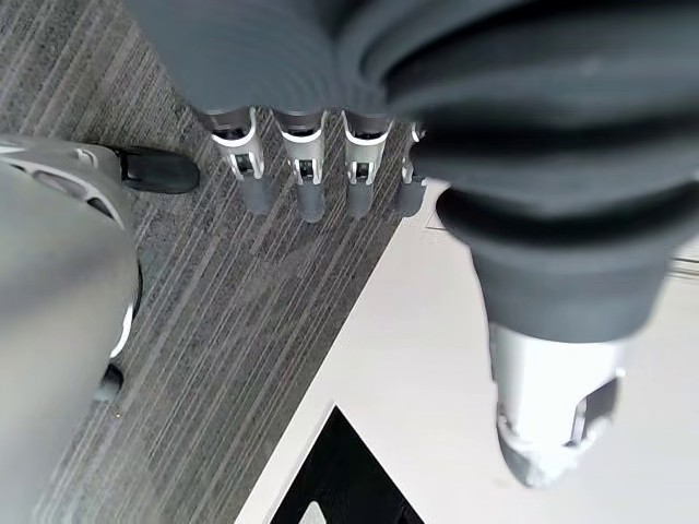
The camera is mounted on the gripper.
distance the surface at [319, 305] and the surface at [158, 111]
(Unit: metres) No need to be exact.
0.44
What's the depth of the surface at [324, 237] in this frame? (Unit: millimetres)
704
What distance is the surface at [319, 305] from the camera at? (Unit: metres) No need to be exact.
0.74
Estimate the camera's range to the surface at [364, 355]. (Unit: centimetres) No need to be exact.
72
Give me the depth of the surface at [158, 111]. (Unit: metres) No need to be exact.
0.53
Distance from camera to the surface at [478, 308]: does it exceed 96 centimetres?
No
